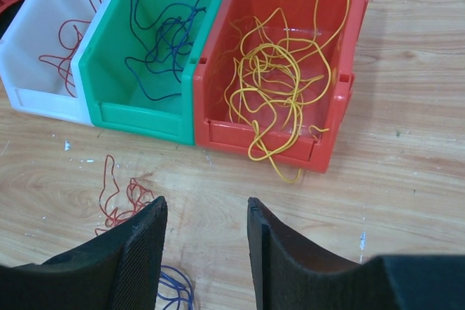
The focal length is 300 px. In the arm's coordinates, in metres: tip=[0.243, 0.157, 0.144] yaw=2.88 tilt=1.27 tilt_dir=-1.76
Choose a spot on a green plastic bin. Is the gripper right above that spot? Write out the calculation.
Green plastic bin: pixel (122, 111)
Going straight down, the gripper lands at: (248, 244)
Gap right in the image ≈ -0.115 m
Gap up in the image ≈ 0.127 m
Image right, in the arm's axes = (cos(yaw), sin(yaw)) = (cos(2.88), sin(2.88)) = (-0.966, 0.259)
Image up, in the arm's axes = (-sin(yaw), cos(yaw)) = (-0.259, -0.966)
Move = gap right × image right + gap up × image up = -0.115 × (-0.966, 0.259) + 0.127 × (-0.259, -0.966) = (0.078, -0.152) m
New position = tip + move = (0.243, 0.157) + (0.078, -0.152) = (0.321, 0.005) m
Length of the move = √(0.078² + (-0.152)²) = 0.171 m
Lined up (within 0.02 m)? 0.171 ≥ 0.02, so no
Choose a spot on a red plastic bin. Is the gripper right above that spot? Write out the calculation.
Red plastic bin: pixel (223, 136)
Going straight down, the gripper lands at: (248, 244)
Gap right in the image ≈ -0.012 m
Gap up in the image ≈ 0.089 m
Image right, in the arm's axes = (cos(yaw), sin(yaw)) = (cos(2.88), sin(2.88)) = (-0.966, 0.259)
Image up, in the arm's axes = (-sin(yaw), cos(yaw)) = (-0.259, -0.966)
Move = gap right × image right + gap up × image up = -0.012 × (-0.966, 0.259) + 0.089 × (-0.259, -0.966) = (-0.011, -0.089) m
New position = tip + move = (0.243, 0.157) + (-0.011, -0.089) = (0.232, 0.068) m
Length of the move = √((-0.011)² + (-0.089)²) = 0.090 m
Lined up (within 0.02 m)? 0.090 ≥ 0.02, so no
